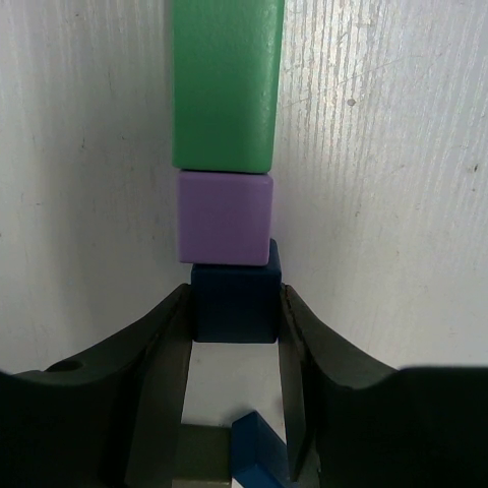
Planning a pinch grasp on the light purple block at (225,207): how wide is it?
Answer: 2.8 centimetres
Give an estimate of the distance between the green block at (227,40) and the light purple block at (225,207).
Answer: 4.6 centimetres
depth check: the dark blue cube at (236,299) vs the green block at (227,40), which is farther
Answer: The dark blue cube
